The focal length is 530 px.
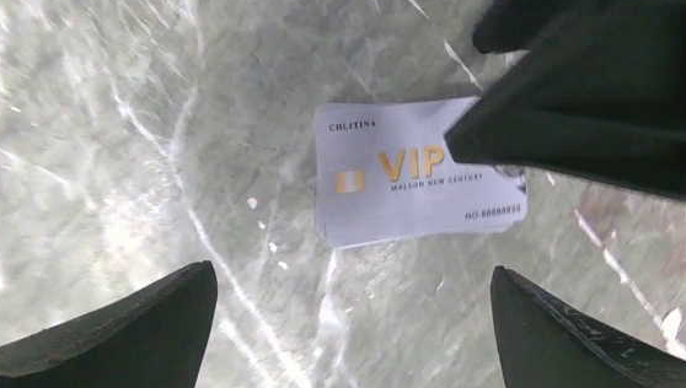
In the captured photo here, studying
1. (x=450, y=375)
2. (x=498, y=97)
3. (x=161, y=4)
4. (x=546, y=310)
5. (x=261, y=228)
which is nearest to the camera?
(x=546, y=310)

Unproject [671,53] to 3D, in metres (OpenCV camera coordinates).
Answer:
(0.079, -0.034, 0.124)

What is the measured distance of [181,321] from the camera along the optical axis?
0.125 meters

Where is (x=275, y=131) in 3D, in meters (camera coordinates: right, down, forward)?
(-0.026, -0.024, 0.212)

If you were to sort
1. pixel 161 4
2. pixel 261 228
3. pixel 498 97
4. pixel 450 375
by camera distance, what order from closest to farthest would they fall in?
1. pixel 498 97
2. pixel 161 4
3. pixel 261 228
4. pixel 450 375

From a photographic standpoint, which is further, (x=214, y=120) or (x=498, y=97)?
(x=214, y=120)

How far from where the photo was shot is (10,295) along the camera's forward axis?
0.693 feet

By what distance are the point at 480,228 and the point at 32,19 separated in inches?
7.35

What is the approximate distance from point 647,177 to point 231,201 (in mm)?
148

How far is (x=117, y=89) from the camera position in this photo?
0.201 meters

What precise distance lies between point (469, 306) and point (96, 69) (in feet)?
0.597

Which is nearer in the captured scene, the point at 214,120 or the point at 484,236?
the point at 214,120

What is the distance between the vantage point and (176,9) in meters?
0.198

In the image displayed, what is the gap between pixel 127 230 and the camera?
0.696 feet

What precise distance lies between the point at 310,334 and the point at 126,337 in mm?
142

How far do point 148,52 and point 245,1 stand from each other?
0.131 feet

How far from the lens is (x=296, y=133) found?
0.702 feet

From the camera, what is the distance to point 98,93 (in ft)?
0.658

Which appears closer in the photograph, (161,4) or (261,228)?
(161,4)

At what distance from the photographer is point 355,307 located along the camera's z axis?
9.18 inches

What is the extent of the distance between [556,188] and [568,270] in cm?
4.2

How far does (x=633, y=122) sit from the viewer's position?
137mm

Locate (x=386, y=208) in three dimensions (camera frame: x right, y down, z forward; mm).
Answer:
(18, 6, 214)
